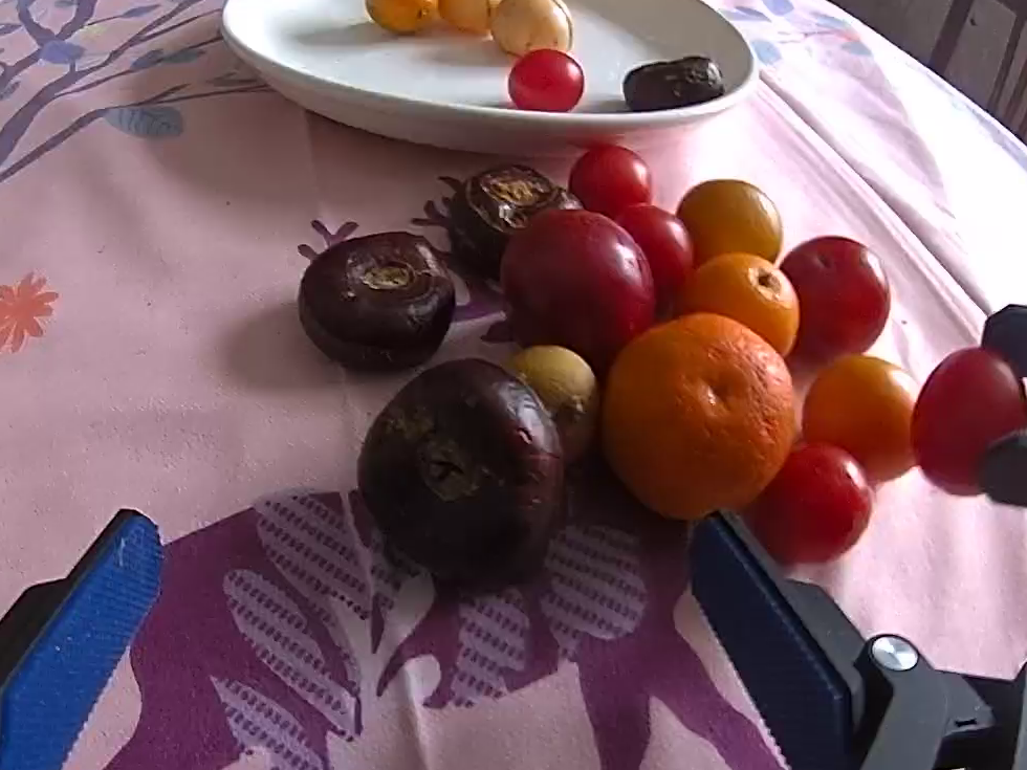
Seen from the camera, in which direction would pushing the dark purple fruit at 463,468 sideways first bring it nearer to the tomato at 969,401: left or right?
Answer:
Right
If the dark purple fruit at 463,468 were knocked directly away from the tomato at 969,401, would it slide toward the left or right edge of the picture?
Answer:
Left
